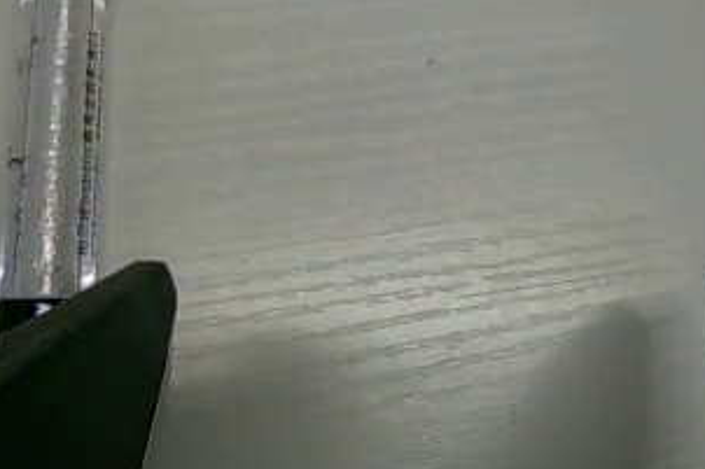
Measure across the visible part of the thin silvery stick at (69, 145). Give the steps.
True size ≈ 1.5 cm
Edge pixels: (10, 141), (103, 148)
Size in pixels = √((103 − 10)² + (148 − 141)²) = 93 px
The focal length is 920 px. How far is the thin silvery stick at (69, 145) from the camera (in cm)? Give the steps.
Depth = focal length × true size ÷ size in pixels = 920 × 1.5 ÷ 93 = 14.8 cm
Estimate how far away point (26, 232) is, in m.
0.150
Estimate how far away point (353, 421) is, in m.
0.154
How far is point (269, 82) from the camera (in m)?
0.165
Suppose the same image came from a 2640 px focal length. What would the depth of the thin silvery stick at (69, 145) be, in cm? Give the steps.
Depth = focal length × true size ÷ size in pixels = 2640 × 1.5 ÷ 93 = 42.6 cm
